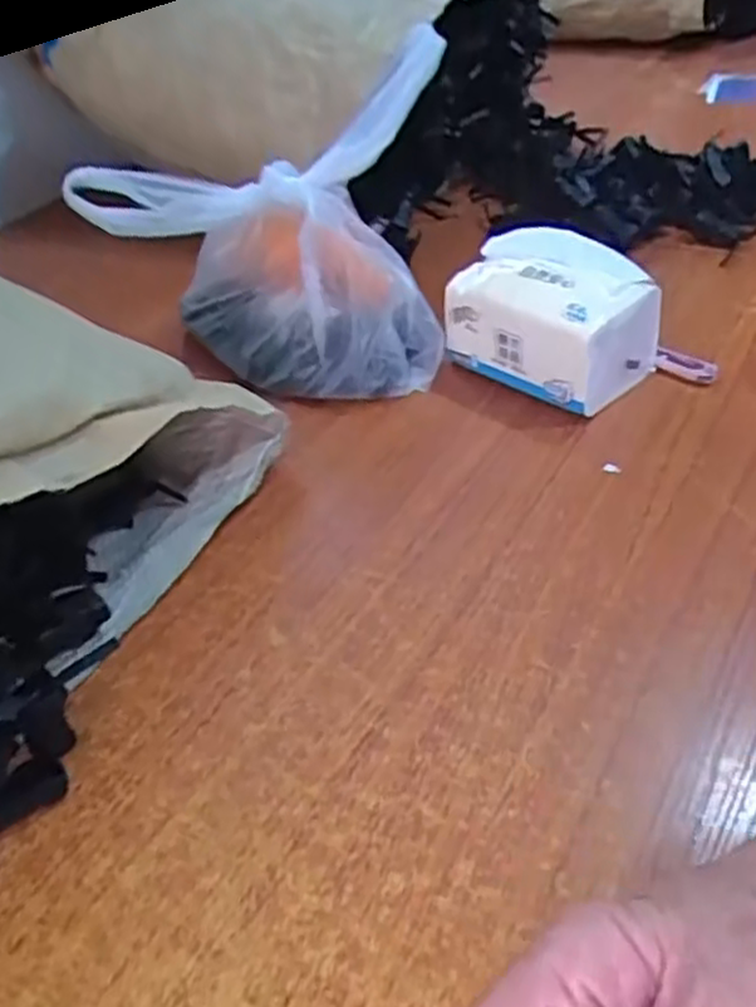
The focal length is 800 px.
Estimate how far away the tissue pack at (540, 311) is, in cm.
59.8
